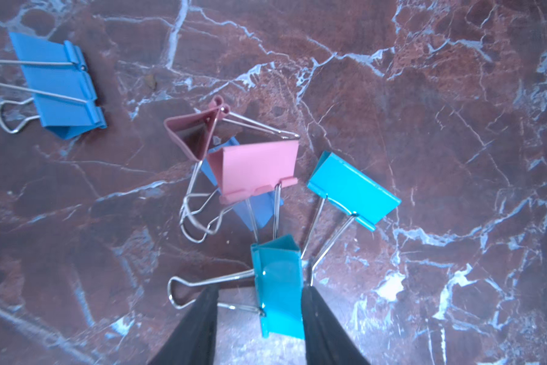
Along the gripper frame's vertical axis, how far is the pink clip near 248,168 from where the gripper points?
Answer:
up by 48 mm
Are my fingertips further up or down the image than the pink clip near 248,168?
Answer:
down
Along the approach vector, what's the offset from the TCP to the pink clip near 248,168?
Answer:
about 30 mm
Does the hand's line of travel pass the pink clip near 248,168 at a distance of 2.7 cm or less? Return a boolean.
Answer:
false
